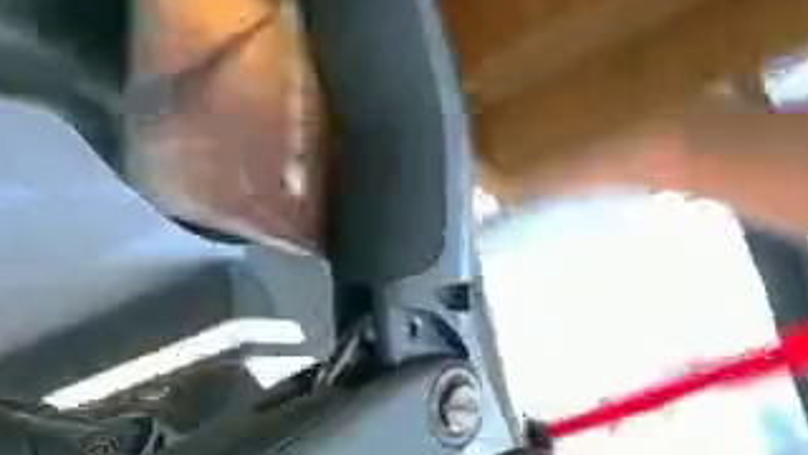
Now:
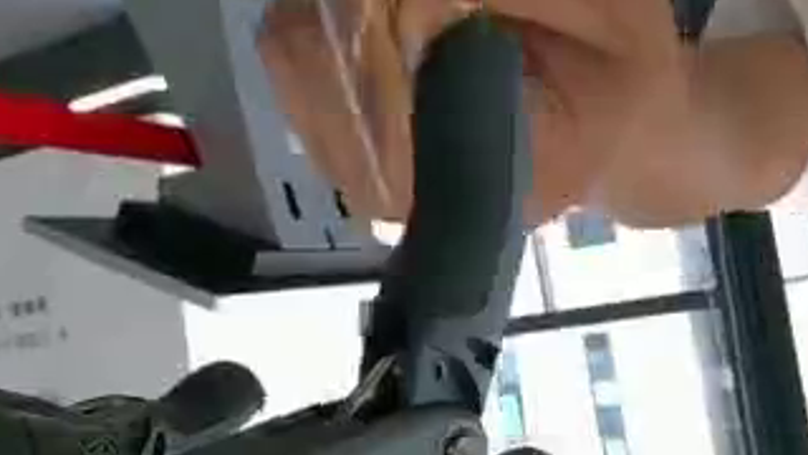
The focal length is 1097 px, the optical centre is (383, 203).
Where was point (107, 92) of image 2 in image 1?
[197, 342]
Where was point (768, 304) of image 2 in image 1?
out of view
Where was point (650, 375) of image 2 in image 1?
out of view
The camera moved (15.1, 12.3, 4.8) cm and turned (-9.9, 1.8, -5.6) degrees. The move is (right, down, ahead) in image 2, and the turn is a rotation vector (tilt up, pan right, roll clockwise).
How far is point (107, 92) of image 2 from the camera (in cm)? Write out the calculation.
In image 1: (197, 342)
Lens distortion: small
Corrected for the turn = (197, 342) rotated by (9.9, -1.8, 5.6) degrees = (159, 132)
Disparity in x = 159 − 107 = 52 px
Pixels from centre = 159 − 383 = -224 px
Depth = (focal length × move right − pixels from centre × move ahead) / disparity = (1097 × 15.1 − (-224) × 4.8) / 52 = (16564.7 − (-1075.2)) / 52 = 17639.9 / 52 = 339.2 cm
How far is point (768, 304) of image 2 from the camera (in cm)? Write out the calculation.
In image 1: out of view, so can't triangulate
Depth ≈ 322.6 cm
